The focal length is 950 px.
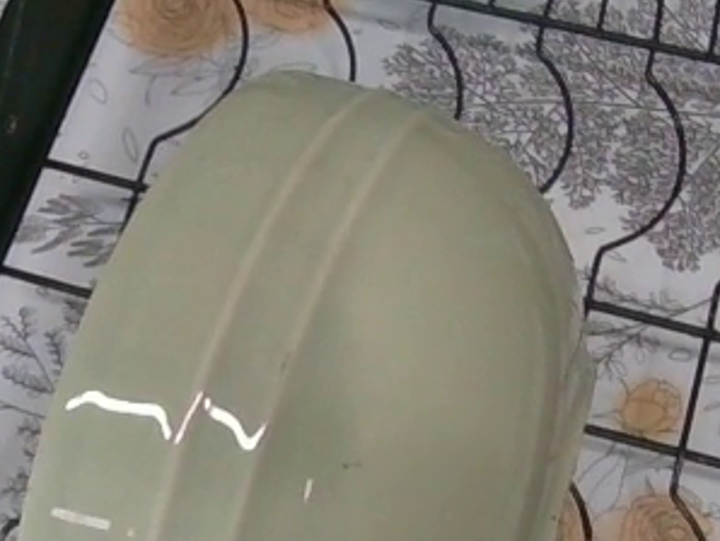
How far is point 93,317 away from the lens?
129mm

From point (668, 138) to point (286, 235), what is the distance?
227 mm

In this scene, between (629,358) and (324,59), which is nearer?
(629,358)

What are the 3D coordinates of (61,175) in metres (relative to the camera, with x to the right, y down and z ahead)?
(-0.102, -0.032, 0.324)

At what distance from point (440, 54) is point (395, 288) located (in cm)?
22.1

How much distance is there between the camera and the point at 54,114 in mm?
292

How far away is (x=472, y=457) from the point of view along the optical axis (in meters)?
0.137

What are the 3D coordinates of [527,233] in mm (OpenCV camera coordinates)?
(28, -6, 159)

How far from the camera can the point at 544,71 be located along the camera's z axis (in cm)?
33.7

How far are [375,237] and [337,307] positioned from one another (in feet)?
0.043

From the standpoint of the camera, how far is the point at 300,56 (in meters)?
0.340

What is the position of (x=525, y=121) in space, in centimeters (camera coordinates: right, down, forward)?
(5.6, -4.9, 33.0)

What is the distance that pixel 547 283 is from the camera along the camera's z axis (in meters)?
0.158

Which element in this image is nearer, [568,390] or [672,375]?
[568,390]

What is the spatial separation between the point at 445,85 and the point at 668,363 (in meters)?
0.120

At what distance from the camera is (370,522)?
5.01 inches

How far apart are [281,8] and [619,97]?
4.81 inches

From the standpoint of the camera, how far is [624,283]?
1.012 ft

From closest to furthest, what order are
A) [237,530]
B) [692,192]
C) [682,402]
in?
[237,530] → [682,402] → [692,192]

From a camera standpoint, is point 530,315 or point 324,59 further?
point 324,59

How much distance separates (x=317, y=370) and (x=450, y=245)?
0.030m

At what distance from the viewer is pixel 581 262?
311 millimetres

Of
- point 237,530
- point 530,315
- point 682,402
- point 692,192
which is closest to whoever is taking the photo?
point 237,530
